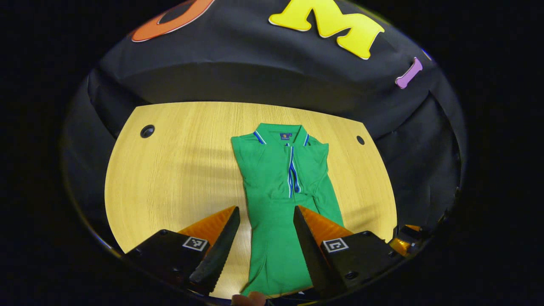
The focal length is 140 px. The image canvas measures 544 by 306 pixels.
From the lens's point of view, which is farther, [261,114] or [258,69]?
[261,114]

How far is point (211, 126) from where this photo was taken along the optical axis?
0.34 meters

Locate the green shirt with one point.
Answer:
(280, 199)

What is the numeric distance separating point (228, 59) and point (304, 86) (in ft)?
0.72

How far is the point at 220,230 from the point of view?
9.3 cm

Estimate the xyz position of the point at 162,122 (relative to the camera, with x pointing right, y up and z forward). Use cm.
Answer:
(-33.3, 11.7, 30.6)

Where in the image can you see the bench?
[170,178]

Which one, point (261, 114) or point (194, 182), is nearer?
point (194, 182)

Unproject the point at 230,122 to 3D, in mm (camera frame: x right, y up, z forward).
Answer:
(-115, 105, 359)

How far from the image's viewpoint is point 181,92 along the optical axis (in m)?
0.31

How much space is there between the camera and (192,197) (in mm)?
261

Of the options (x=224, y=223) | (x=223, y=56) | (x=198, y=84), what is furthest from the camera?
(x=198, y=84)

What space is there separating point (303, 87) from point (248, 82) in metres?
0.15

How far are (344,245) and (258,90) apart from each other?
40.8cm

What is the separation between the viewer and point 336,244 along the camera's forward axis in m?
0.06

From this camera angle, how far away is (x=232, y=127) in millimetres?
354

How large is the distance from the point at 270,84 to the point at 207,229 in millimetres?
374

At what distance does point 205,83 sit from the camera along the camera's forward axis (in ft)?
0.96

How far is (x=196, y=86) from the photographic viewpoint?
0.30 metres
